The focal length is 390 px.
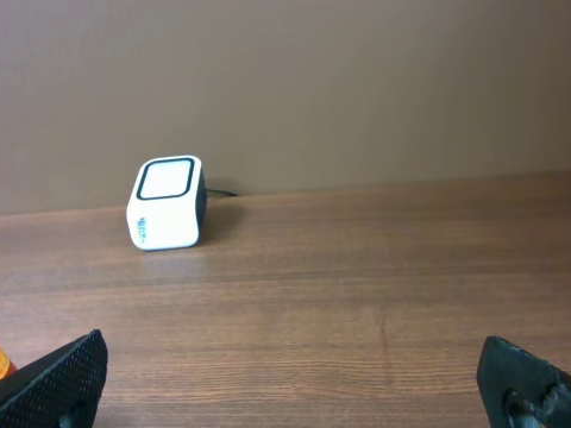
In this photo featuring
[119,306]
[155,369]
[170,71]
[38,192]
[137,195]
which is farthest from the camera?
[38,192]

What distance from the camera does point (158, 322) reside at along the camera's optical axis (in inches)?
15.05

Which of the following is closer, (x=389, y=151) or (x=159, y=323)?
(x=159, y=323)

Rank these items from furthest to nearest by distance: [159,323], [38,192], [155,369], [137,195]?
[38,192] > [137,195] > [159,323] > [155,369]

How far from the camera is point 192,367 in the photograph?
326 millimetres

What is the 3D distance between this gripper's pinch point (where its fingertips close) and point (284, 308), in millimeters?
293

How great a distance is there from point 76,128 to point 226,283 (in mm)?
376

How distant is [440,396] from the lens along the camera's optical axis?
0.28m

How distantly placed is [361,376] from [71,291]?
13.41 inches

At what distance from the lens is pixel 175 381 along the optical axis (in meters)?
0.32

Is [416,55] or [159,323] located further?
[416,55]

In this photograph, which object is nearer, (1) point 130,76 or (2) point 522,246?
(2) point 522,246

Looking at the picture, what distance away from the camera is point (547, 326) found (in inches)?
12.81

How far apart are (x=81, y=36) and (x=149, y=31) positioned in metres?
0.10

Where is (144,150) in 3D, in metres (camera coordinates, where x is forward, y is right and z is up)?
(0.614, -0.223, 0.101)

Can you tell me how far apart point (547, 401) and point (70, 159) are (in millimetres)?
693

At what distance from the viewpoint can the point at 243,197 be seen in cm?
63.1

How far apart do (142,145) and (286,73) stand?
252 millimetres

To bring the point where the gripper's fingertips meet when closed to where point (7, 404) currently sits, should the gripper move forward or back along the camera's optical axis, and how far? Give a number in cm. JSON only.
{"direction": "back", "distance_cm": 3.1}

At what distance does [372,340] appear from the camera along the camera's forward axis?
13.13 inches

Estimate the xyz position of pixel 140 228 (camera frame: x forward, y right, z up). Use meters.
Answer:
(0.495, -0.184, -0.019)

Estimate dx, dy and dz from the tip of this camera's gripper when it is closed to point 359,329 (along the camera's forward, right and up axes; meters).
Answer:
(0.250, 0.065, -0.070)

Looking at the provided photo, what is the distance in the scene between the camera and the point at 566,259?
40.3cm

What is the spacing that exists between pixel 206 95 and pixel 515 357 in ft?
1.83

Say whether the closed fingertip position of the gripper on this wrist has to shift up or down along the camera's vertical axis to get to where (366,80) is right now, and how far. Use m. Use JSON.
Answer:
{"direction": "up", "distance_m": 0.227}

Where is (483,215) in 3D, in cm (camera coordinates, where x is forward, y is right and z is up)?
(50.2, 26.1, -0.2)

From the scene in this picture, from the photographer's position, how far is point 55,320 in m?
0.40
